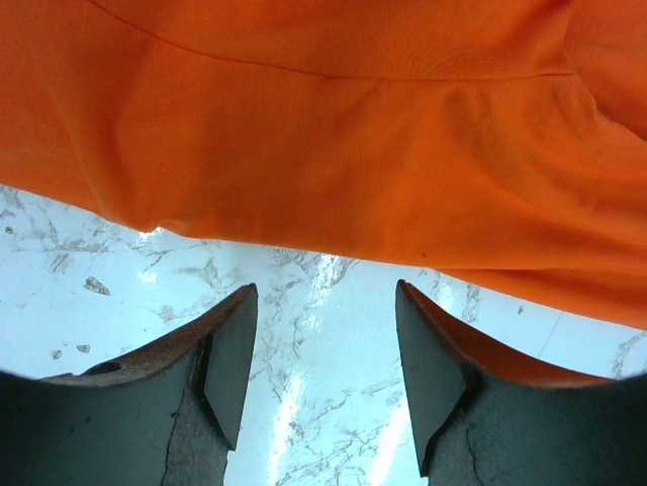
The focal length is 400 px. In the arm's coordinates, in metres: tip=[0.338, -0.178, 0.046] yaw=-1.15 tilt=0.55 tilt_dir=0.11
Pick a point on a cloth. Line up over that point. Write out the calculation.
Cloth: pixel (459, 137)
Spot straight below the gripper: (311, 259)
Offset right in the picture ~ 0.056 m
Offset up in the picture ~ 0.055 m
Picture right, in the arm's axes = (cos(yaw), sin(yaw)) = (cos(-1.15), sin(-1.15)) = (0.408, -0.913)
Picture up, in the arm's axes = (-sin(yaw), cos(yaw)) = (0.913, 0.408)
Move = offset right * picture right + offset up * picture up = 0.056 * (0.408, -0.913) + 0.055 * (0.913, 0.408) = (0.073, -0.029) m
Target = tip + move = (0.338, -0.178) + (0.073, -0.029) = (0.411, -0.207) m
Length of the move = sqrt(0.073**2 + (-0.029)**2) = 0.079 m
Lined up before moving (within 0.02 m)? 0.079 >= 0.02, so no
